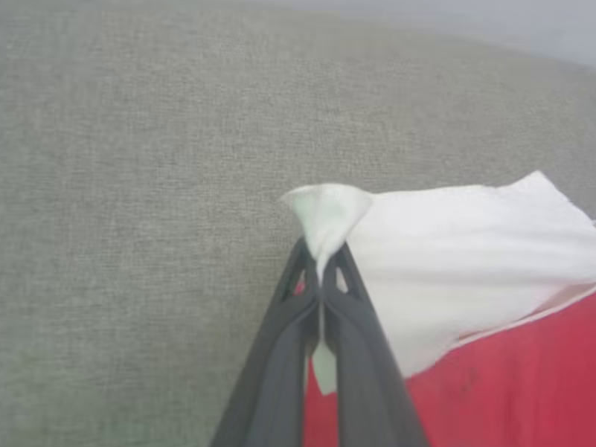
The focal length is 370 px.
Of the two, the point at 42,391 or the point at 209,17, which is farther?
the point at 209,17

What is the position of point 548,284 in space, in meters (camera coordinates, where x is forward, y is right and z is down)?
(0.202, 0.150, 0.037)

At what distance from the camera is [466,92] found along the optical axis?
294mm

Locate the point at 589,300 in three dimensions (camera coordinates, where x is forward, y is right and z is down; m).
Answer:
(0.210, 0.184, 0.049)

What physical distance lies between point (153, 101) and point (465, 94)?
239 mm

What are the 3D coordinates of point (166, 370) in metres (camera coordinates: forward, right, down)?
(0.165, -0.057, 0.063)

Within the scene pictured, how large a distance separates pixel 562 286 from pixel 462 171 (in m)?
0.098

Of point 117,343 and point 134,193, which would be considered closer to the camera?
point 117,343

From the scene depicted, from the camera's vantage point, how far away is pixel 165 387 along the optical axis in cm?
16.2

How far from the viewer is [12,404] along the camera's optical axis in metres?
0.151

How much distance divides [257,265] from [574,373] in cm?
18.5

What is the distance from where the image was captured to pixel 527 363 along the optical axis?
7.26 inches

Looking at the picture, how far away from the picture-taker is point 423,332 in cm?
17.5

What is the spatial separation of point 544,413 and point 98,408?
20.9 cm

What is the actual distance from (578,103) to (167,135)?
370mm

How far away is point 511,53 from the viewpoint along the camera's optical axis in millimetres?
344

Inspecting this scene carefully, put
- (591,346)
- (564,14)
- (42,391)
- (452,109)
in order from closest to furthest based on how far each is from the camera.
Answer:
(42,391) → (591,346) → (452,109) → (564,14)

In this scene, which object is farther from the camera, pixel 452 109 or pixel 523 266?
pixel 452 109

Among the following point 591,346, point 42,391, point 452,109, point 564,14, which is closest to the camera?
point 42,391

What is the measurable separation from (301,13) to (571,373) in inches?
12.96

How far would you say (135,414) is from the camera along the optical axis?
0.156m

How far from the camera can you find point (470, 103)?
0.287 m

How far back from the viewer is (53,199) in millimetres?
191
